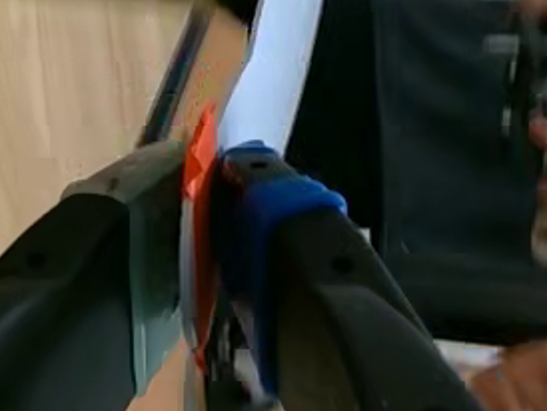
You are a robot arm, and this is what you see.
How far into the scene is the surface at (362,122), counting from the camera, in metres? 1.158 m
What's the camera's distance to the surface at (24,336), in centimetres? 7.5 cm
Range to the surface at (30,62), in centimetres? 29.3 cm
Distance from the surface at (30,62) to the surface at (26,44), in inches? 0.3 in
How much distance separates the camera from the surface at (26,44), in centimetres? 28.7 cm
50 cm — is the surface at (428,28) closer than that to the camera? nope
